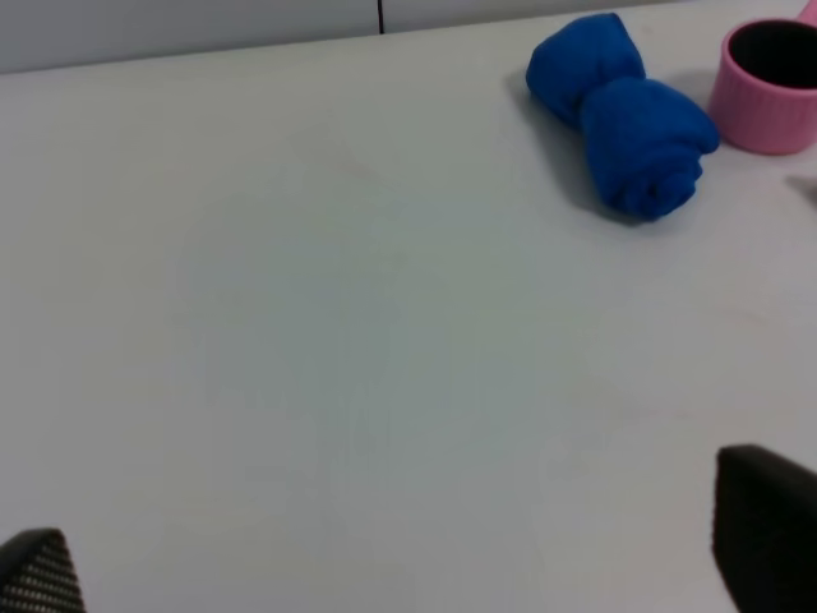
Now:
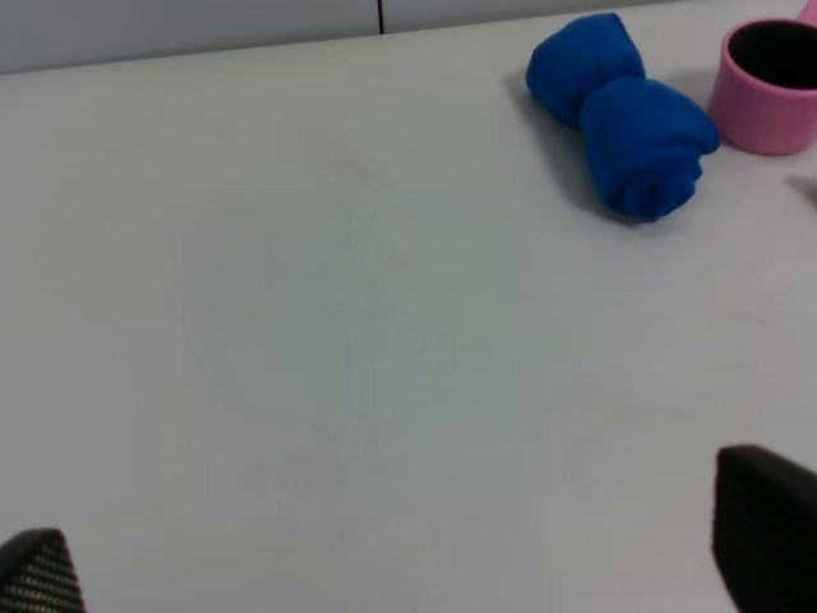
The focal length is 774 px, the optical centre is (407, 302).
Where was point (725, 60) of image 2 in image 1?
[725, 60]
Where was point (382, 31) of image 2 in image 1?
[382, 31]
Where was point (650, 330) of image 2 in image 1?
[650, 329]
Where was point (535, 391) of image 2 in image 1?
[535, 391]
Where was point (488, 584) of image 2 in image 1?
[487, 583]
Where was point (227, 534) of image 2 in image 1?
[227, 534]
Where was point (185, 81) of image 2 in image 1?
[186, 81]
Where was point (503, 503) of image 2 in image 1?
[503, 503]
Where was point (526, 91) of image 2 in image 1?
[526, 91]
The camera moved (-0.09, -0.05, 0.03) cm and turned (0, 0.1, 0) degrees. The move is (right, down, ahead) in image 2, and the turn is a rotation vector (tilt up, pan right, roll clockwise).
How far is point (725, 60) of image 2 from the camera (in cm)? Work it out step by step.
Match in image 1: (725, 60)
Lens distortion: small
With the camera's turn undone = (725, 60) rotated by (0, -0.1, 0) degrees = (723, 60)
Parallax in x = 723 - 725 = -2 px, too small to triangulate
Depth by eye ≈ 51.5 cm
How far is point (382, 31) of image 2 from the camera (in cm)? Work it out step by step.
Match in image 1: (382, 31)
Lens distortion: small
With the camera's turn undone = (382, 31) rotated by (0, -0.1, 0) degrees = (381, 31)
Parallax in x = 381 - 382 = -1 px, too small to triangulate
Depth by eye ≈ 65.6 cm
